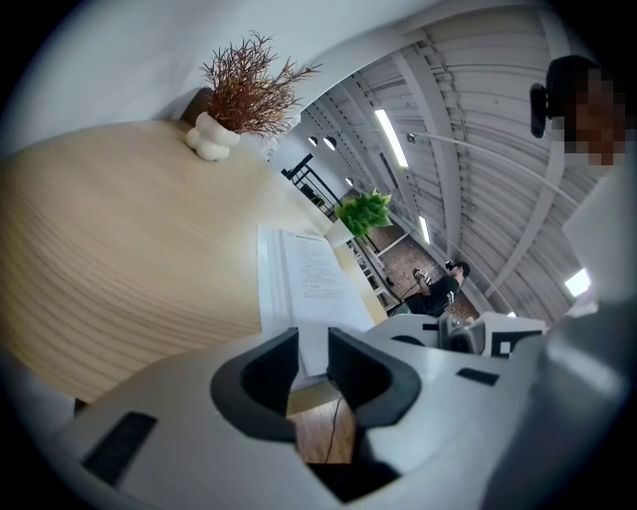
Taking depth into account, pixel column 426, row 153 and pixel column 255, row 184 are 3.41 m apart.
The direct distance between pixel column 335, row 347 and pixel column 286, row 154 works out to 5.85 m.
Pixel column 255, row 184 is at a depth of 0.39 m.
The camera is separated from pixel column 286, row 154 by 4.63 m.
